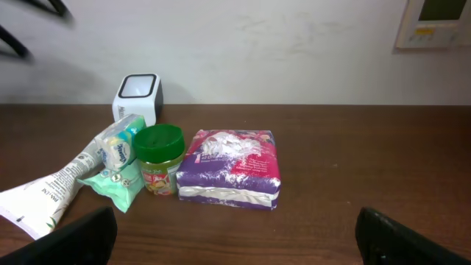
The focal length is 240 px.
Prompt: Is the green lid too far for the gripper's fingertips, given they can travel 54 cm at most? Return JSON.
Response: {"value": false}

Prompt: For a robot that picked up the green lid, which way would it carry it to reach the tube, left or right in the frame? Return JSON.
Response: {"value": "left"}

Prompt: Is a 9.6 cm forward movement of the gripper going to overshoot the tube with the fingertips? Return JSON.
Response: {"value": false}

